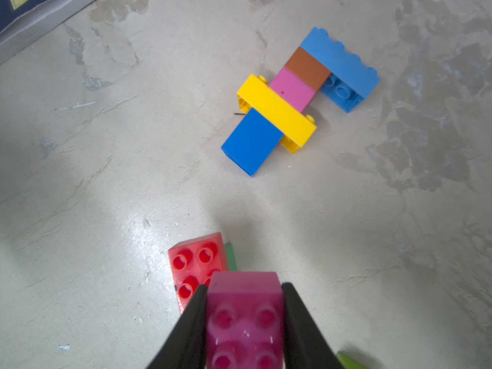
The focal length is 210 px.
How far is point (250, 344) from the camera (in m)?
0.07
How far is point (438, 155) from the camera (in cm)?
19.1
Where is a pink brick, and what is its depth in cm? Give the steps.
Pixel: (244, 294)
Edge pixels: (207, 320), (283, 320)
Size in the image = 283 - 207 = 76 px
Physical size ≈ 2.7 cm
Depth = focal length * physical size / size in the image = 210 * 2.7 / 76 = 7.5 cm
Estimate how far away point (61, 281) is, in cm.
19.1
